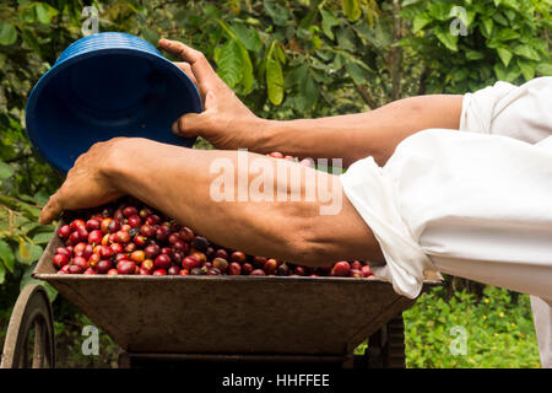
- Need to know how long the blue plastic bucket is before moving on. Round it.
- approx. 20cm
